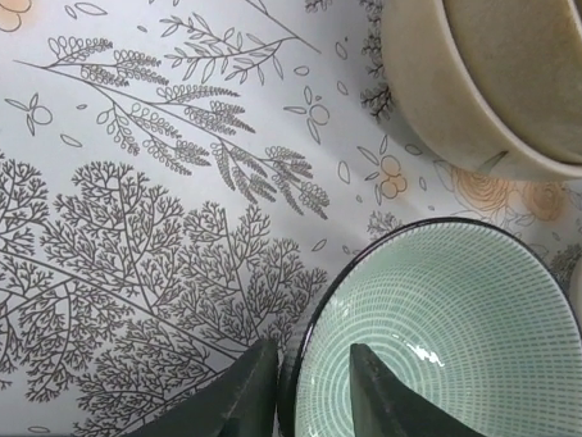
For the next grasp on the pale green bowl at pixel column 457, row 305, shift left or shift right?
For the pale green bowl at pixel column 457, row 305, it's right.
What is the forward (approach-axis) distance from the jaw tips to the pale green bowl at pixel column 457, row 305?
The pale green bowl at pixel column 457, row 305 is 0.034 m ahead.
